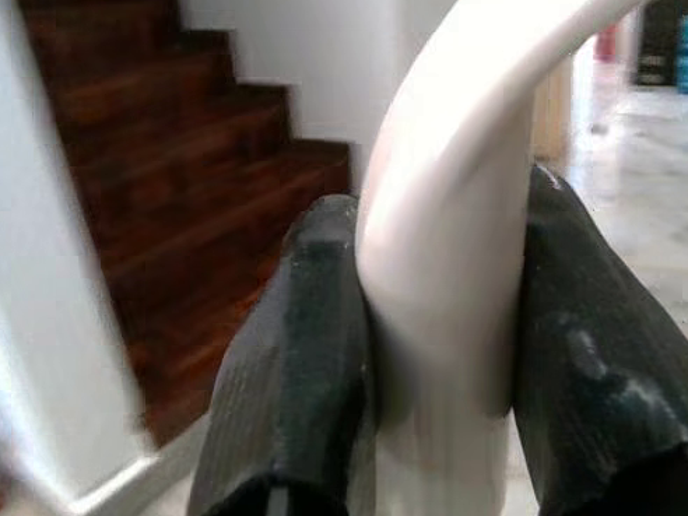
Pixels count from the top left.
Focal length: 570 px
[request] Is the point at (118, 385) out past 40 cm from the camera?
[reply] yep
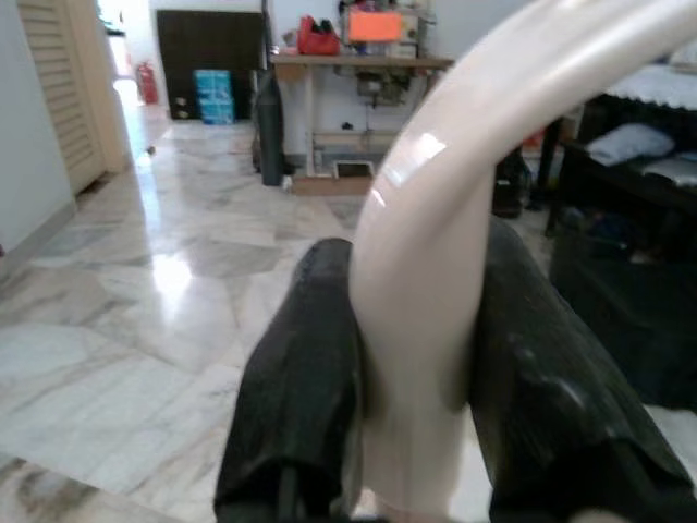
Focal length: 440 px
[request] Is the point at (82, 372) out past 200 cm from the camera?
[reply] nope
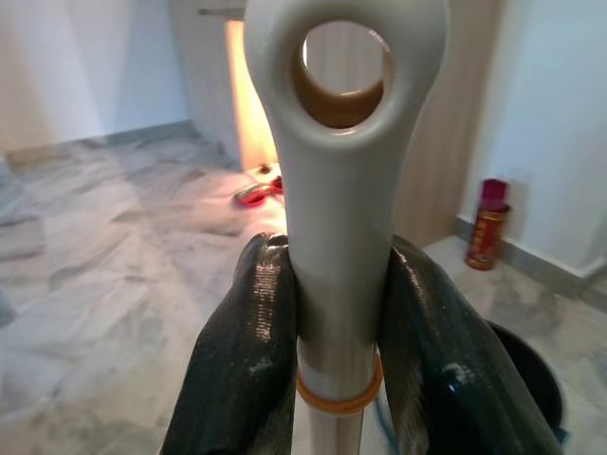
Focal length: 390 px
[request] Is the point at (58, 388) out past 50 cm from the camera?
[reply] yep
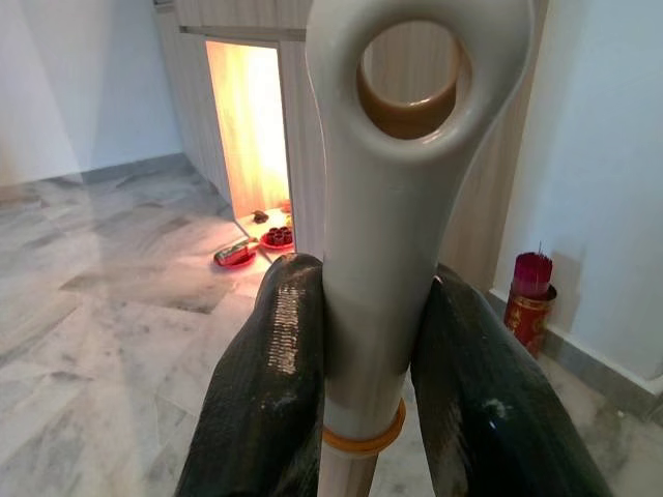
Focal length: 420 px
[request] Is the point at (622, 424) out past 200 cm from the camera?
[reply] nope
